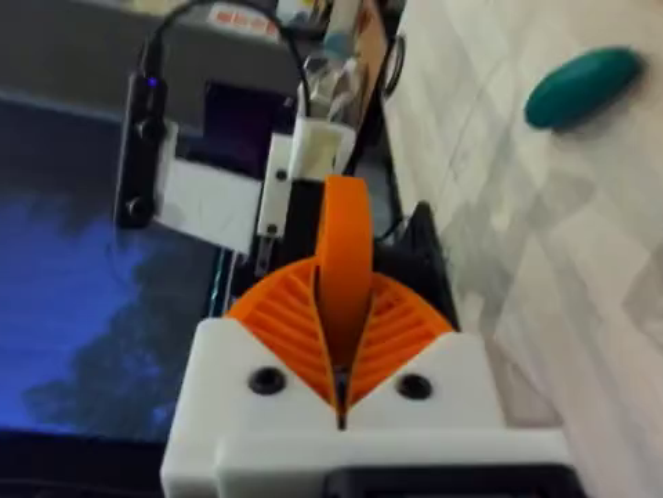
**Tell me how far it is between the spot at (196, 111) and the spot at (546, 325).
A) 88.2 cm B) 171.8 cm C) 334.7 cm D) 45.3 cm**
C

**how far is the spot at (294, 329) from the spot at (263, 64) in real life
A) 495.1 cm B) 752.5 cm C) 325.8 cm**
C

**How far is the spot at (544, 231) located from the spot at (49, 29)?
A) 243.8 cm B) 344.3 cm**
B

